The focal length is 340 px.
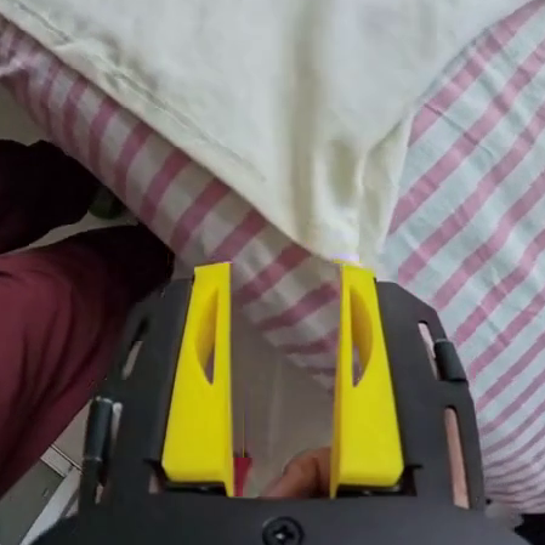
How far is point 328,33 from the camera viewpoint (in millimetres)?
185

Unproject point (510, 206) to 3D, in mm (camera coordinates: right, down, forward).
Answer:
(169, -47, 204)

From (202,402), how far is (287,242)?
0.15 metres

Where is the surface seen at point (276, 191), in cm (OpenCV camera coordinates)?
(0.2, -5.0, 20.4)

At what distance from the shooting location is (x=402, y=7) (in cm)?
17.7

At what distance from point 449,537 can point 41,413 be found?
0.36m

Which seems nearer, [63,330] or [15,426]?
[15,426]

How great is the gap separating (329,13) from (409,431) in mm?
233

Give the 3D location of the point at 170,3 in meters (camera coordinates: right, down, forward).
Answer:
(-0.070, -0.181, 0.181)

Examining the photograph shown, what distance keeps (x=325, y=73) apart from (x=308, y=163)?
60 mm

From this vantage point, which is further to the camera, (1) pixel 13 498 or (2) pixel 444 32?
(1) pixel 13 498

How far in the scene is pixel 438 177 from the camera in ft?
0.66

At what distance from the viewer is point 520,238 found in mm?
207

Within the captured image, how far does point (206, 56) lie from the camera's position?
0.19 m

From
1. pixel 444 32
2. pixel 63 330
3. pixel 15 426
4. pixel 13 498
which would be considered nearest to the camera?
pixel 444 32

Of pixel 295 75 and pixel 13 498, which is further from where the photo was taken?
pixel 13 498

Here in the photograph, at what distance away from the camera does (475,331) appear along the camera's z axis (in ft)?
0.72

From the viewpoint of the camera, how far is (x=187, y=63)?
0.19 meters

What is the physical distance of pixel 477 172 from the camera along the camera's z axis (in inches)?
7.89

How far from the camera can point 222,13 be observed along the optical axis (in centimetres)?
18.4

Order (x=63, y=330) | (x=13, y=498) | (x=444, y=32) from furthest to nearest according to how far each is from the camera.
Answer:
(x=13, y=498) → (x=63, y=330) → (x=444, y=32)

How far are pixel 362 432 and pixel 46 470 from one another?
4.619 feet

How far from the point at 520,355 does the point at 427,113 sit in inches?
7.72
